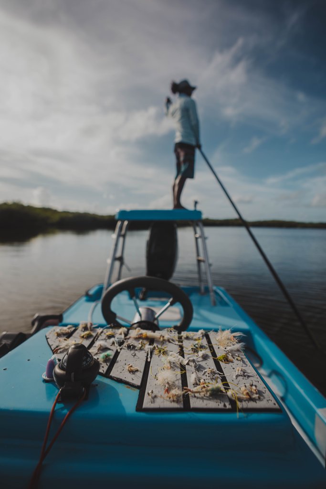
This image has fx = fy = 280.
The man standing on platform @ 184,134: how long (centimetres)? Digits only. 174.3
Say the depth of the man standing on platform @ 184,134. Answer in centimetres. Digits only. 386.1
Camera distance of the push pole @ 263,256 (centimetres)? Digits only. 374.8
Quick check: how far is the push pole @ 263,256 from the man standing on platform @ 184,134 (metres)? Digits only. 1.947
